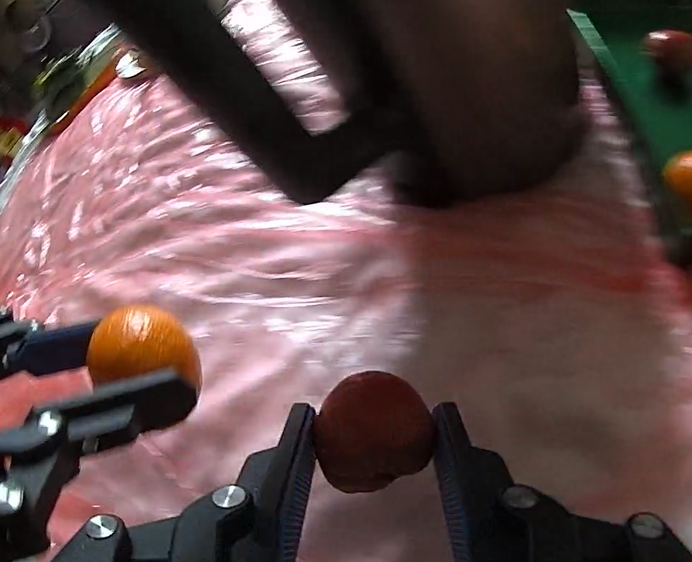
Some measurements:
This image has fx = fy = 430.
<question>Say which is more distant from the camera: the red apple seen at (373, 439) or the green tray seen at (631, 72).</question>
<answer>The green tray</answer>
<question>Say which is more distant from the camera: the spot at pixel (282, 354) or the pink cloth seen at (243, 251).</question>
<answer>The pink cloth seen at (243, 251)</answer>
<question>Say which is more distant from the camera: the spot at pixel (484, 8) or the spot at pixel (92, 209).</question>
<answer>The spot at pixel (92, 209)</answer>
